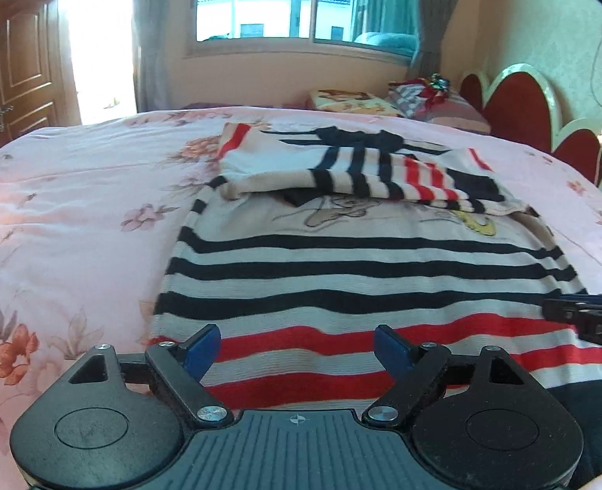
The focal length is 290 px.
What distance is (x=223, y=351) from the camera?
167 millimetres

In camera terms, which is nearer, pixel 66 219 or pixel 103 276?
pixel 103 276

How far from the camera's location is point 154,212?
0.294m

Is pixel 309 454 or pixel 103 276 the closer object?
pixel 309 454

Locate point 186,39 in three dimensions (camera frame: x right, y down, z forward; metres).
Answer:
(-0.780, -1.423, 1.522)

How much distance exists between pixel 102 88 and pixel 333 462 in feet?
13.492

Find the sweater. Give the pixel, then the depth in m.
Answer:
(356, 270), 0.229 m

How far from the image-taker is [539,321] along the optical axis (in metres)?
0.190

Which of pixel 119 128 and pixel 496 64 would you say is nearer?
pixel 119 128

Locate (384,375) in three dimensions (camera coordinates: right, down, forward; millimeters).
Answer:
(52, 80, 162)

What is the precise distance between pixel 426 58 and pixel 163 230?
2.090 metres

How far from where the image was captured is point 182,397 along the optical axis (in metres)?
0.065

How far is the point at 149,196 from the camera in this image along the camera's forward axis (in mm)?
320

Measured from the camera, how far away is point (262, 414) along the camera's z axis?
0.196 ft

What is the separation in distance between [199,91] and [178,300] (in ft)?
6.570

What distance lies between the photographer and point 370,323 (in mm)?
191

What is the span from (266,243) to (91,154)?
449mm

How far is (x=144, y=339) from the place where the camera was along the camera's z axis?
174 millimetres
